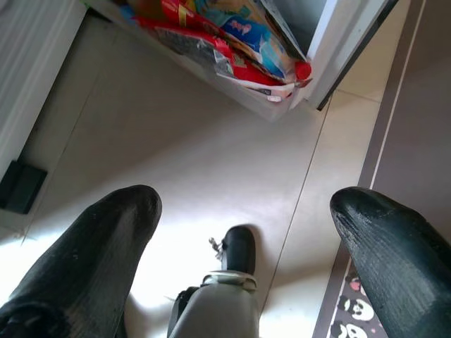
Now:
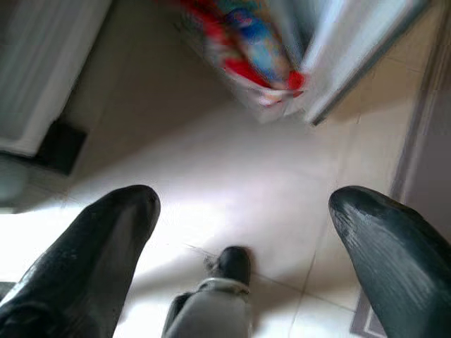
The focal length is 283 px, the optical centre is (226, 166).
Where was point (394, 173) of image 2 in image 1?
hidden
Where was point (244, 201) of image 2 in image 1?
[198, 244]
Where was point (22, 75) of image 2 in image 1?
out of view
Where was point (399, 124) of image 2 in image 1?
[354, 168]
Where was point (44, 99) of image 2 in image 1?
out of view
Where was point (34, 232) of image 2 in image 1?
out of view
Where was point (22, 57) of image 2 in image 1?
out of view
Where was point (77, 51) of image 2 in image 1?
[36, 91]
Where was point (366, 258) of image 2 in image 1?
on the gripper
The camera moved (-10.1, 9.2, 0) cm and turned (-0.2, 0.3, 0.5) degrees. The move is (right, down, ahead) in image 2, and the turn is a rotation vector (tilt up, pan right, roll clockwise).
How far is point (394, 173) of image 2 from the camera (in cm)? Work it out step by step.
Match in image 1: hidden, so can't triangulate
Depth by eye ≈ 59.2 cm
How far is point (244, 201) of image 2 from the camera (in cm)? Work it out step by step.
Match in image 1: (198, 244)
Lens distortion: small
With the camera's turn undone = (198, 244) rotated by (0.2, -0.3, -0.5) degrees = (197, 243)
Disparity in x = 197 − 244 = -47 px
Pixels from centre = 197 − 226 = -29 px
Depth = (focal length × move right − pixels from centre × move ahead) / disparity = (283 × (-10.1) − (-29) × 0) / (-47) = (-2858.3 − 0) / (-47) = -2858.3 / (-47) = 60.8 cm
